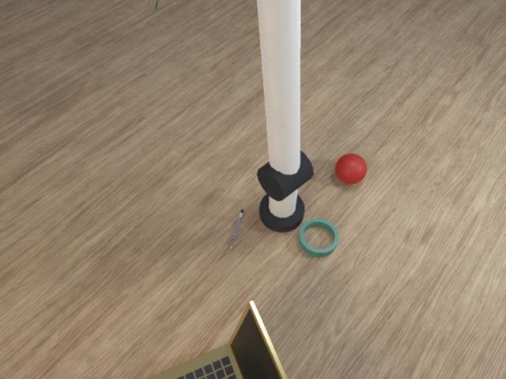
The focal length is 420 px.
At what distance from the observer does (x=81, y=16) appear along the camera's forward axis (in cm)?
159.5

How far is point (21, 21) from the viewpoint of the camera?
1.575 metres

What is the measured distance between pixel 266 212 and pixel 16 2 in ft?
4.617

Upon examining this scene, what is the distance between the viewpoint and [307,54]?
4.755 feet

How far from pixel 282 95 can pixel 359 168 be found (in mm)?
412

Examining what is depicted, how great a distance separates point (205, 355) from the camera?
0.848m

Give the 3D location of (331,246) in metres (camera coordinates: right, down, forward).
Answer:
(0.185, 0.135, 0.980)

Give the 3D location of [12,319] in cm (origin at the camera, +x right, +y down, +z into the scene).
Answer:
(-52.5, 28.4, 90.6)

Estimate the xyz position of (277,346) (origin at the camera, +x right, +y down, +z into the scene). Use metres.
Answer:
(0.050, 0.328, 0.870)

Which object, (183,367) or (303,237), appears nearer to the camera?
(183,367)

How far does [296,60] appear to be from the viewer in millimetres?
688

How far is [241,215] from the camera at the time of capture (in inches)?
41.39

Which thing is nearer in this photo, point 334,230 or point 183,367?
point 183,367

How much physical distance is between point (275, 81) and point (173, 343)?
0.572 metres

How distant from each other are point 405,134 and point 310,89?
33.2cm

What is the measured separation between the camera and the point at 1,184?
1.123 m

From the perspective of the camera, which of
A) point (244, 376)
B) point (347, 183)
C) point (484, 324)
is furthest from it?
point (347, 183)

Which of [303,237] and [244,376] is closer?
[244,376]

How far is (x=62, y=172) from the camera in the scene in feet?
3.759

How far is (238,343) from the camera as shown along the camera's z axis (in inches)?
31.73

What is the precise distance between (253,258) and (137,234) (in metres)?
0.296

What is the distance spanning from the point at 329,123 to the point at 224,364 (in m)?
0.746

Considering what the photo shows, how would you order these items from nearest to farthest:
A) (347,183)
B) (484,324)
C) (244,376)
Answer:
(244,376) < (484,324) < (347,183)
